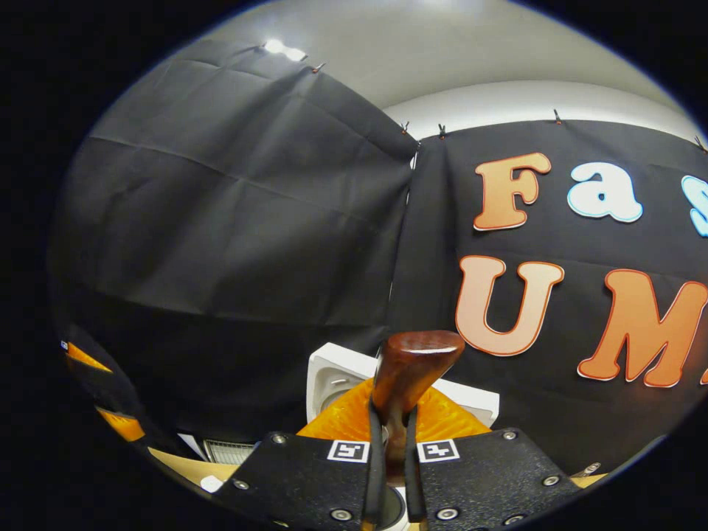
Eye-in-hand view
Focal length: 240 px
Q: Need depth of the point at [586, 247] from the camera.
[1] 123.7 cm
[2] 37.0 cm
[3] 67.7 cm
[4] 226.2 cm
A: [2] 37.0 cm
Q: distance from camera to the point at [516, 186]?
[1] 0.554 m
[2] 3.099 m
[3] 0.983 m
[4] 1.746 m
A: [1] 0.554 m
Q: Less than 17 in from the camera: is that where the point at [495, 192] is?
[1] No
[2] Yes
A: [1] No
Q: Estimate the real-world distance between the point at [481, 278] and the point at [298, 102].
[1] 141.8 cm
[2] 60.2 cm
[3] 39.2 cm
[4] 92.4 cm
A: [4] 92.4 cm
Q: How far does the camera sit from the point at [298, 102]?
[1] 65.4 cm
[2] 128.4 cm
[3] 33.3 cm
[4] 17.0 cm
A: [1] 65.4 cm
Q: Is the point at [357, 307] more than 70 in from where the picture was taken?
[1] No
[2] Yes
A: [1] No
